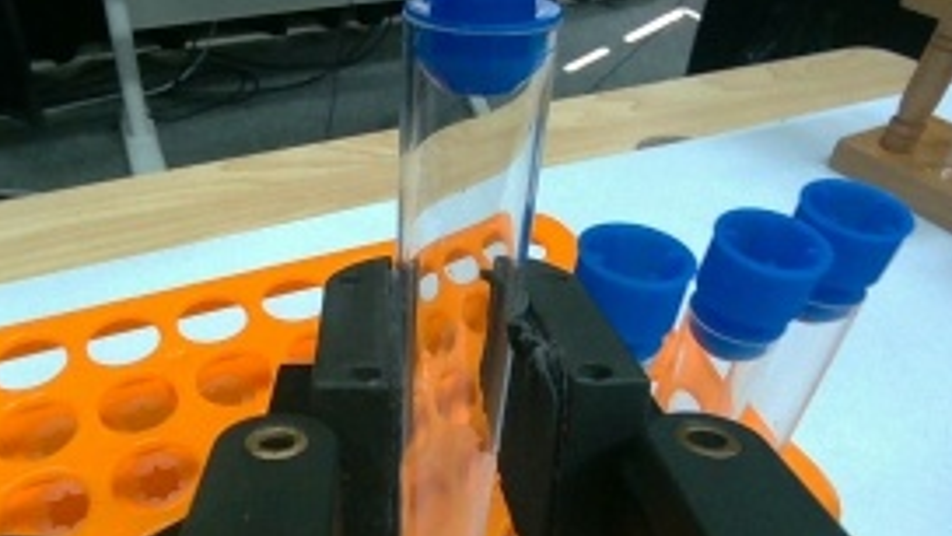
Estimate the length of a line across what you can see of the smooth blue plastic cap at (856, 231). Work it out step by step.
Physical span ≈ 1.9 cm
Endpoints: (847, 179), (867, 293)
Span in the image = √((867 - 847)² + (293 - 179)²) = 116 px
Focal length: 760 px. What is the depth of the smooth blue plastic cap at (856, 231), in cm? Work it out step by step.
Depth = focal length · physical span / span in the image = 760 · 1.9 / 116 = 12.4 cm
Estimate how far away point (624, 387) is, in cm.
7.2
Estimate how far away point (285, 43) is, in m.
2.09
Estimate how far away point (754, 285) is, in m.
0.11
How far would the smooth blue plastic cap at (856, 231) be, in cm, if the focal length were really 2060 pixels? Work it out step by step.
Depth = focal length · physical span / span in the image = 2060 · 1.9 / 116 = 33.7 cm
